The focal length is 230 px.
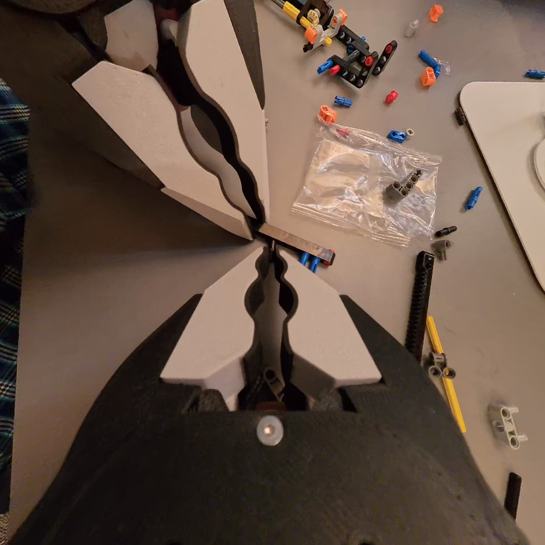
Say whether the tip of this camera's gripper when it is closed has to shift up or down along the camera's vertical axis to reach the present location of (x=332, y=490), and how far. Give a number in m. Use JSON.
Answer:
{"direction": "down", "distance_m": 0.054}

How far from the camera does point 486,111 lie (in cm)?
22.0

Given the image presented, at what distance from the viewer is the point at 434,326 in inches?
6.18

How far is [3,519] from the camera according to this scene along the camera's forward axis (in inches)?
20.89

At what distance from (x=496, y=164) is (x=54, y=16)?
11.78 inches

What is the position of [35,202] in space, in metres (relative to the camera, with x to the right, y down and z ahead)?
(-0.147, -0.043, 0.142)

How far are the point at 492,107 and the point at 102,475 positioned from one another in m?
0.365

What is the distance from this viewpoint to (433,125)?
21.0 cm

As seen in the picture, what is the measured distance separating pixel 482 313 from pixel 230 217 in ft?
0.637

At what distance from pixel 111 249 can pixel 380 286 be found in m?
0.180

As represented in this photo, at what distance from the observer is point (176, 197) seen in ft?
0.365

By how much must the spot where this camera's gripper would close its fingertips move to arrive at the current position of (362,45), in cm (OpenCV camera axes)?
(8.2, -19.3, 5.7)

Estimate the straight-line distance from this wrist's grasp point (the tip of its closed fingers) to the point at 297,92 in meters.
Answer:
0.147

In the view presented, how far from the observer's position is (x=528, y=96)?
0.769 ft

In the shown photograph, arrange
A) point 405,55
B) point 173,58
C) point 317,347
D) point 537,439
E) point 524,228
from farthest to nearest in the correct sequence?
point 405,55 → point 524,228 → point 537,439 → point 173,58 → point 317,347

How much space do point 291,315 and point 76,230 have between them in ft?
0.480

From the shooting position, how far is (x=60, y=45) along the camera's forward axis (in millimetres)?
70

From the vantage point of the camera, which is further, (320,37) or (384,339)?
(320,37)

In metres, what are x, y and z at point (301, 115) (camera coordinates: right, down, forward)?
(0.024, -0.131, 0.191)

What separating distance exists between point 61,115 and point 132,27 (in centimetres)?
4.8

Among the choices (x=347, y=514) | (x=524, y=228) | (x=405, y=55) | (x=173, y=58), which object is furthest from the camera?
(x=405, y=55)

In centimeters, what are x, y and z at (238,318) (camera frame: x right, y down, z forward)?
(-1.2, 1.7, 8.3)

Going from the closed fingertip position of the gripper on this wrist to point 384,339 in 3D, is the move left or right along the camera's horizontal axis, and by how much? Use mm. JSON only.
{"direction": "right", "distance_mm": 37}

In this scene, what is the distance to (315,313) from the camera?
0.085 metres

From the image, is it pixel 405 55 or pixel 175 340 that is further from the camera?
pixel 405 55

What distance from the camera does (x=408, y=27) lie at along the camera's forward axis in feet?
0.755

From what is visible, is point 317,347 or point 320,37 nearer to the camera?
point 317,347
